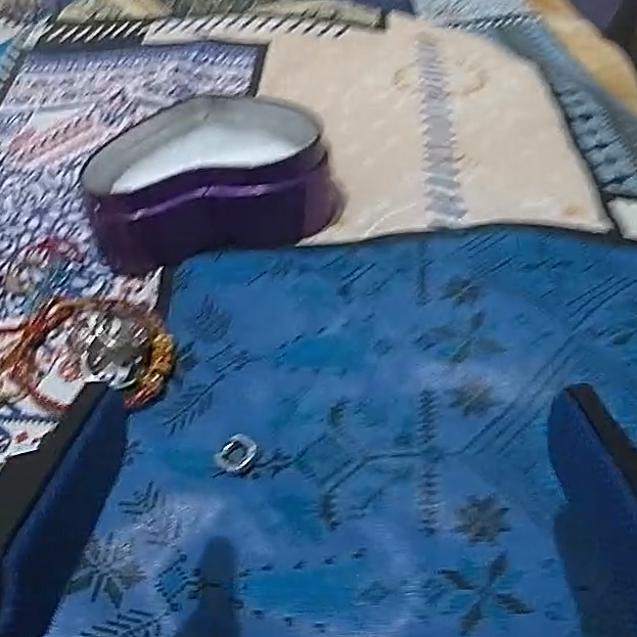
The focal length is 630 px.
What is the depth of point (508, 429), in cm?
15.8
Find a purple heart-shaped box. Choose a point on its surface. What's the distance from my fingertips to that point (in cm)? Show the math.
Where the fingertips would meet: at (334, 405), depth ≈ 12.9 cm
Purple heart-shaped box: at (217, 170), depth ≈ 22.7 cm
Forward = object depth - fingertip depth = 22.7 - 12.9 = 9.8 cm
Right of the fingertips ≈ -4.2 cm
Down from the fingertips ≈ -5.9 cm
Total distance = sqrt(forward^2 + right^2 + down^2) = sqrt(9.8^2 + (-4.2)^2 + (-5.9)^2) = 12.2 cm
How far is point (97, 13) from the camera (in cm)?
42.0
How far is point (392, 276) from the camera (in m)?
0.209
